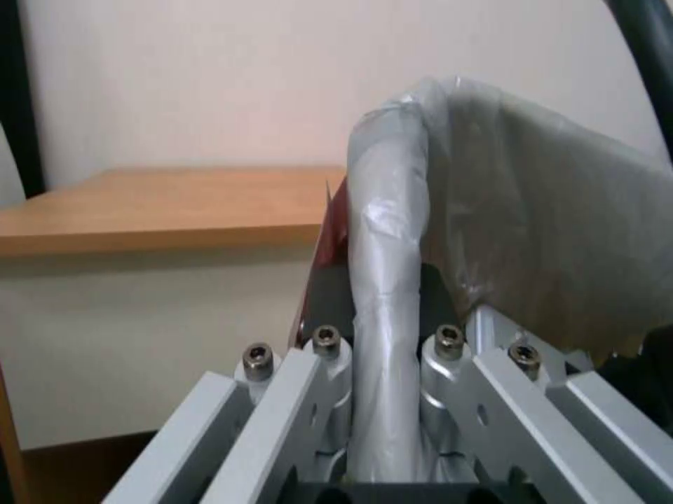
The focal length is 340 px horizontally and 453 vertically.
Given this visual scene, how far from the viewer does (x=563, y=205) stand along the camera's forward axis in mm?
135

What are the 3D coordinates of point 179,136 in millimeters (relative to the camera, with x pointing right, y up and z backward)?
(-277, 153, -603)

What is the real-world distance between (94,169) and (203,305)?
0.425m

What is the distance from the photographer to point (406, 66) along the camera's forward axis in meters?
0.648

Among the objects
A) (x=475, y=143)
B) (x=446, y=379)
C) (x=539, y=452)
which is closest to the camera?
(x=539, y=452)

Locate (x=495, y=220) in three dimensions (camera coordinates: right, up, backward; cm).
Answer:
(6.5, 1.0, -14.1)

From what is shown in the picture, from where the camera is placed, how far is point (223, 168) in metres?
0.617

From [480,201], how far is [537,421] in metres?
0.082

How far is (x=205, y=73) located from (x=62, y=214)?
1.111 feet

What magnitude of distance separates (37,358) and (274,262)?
22.3cm

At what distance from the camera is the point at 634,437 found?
0.066 metres

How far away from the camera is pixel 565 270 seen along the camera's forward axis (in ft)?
0.510

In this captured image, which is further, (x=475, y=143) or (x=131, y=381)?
(x=131, y=381)

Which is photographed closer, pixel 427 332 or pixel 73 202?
pixel 427 332

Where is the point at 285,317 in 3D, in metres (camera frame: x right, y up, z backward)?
(-0.051, -0.049, -0.345)

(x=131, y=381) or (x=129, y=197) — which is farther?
(x=129, y=197)

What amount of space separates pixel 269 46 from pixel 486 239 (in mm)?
555

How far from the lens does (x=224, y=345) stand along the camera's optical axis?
1.109 ft

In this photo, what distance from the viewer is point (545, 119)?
0.120 metres

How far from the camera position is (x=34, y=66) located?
0.546 m

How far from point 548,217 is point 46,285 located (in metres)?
0.372

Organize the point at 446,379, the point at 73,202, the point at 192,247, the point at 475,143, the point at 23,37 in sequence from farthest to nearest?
the point at 23,37 > the point at 73,202 > the point at 192,247 > the point at 475,143 > the point at 446,379

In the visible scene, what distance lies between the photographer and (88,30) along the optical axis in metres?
0.546
